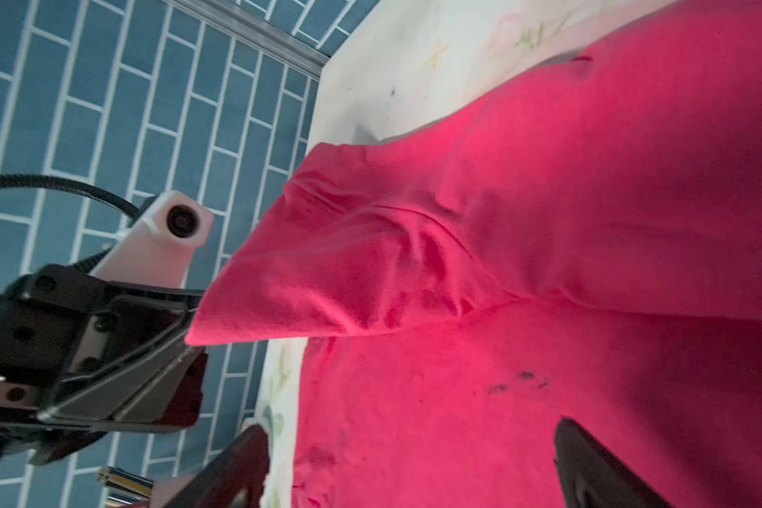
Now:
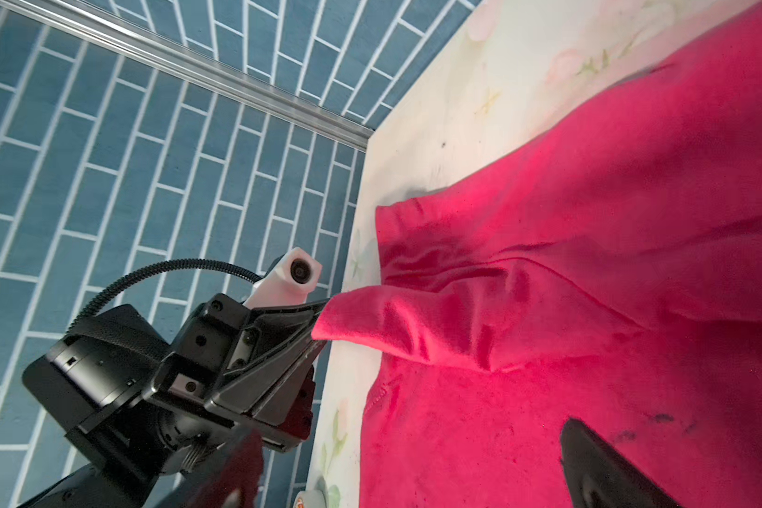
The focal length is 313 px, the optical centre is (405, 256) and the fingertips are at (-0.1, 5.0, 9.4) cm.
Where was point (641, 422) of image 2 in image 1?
[512, 378]
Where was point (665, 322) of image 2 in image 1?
[540, 299]
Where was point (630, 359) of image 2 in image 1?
[513, 324]
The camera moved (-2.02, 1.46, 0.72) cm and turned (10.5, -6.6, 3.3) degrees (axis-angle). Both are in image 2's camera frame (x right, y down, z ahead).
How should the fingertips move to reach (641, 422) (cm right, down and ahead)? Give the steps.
Match in image 1: (512, 378)
Lens distortion: small
Corrected for the turn = (512, 378) rotated by (-10.5, 6.6, -3.3) degrees = (577, 450)
Shift in x = 577 − 641 = -64 px
Pixels from centre = 577 − 405 = 172 px
Depth = (focal length × move right − pixels from centre × move ahead) ÷ shift = (313 × (-2.02) − 172 × 0.72) ÷ (-64) = (-632.26 − 123.84) ÷ (-64) = -756.1 ÷ (-64) = 11.8 cm
Right of the camera ≈ 8.9 cm
Down from the camera ≈ 5.9 cm
From the fingertips = (right, down, depth) − fingertips = (8.9, 5.9, 11.8) − (-0.1, 5.0, 9.4) = (9.0, 0.9, 2.4) cm
Between the fingers? no
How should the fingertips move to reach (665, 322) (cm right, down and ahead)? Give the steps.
Match in image 1: (540, 299)
Lens distortion: small
Corrected for the turn = (540, 299) rotated by (-10.5, 6.6, -3.3) degrees = (597, 354)
Shift in x = 597 − 665 = -68 px
Pixels from centre = 597 − 405 = 192 px
Depth = (focal length × move right − pixels from centre × move ahead) ÷ shift = (313 × (-2.02) − 192 × 0.72) ÷ (-68) = (-632.26 − 138.24) ÷ (-68) = -770.5 ÷ (-68) = 11.3 cm
Right of the camera ≈ 9.4 cm
Down from the camera ≈ 2.2 cm
From the fingertips = (right, down, depth) − fingertips = (9.4, 2.2, 11.3) − (-0.1, 5.0, 9.4) = (9.5, -2.8, 1.9) cm
Between the fingers? no
